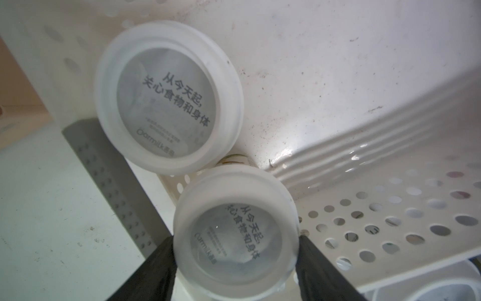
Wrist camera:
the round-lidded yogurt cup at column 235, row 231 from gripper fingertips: 1.4 centimeters
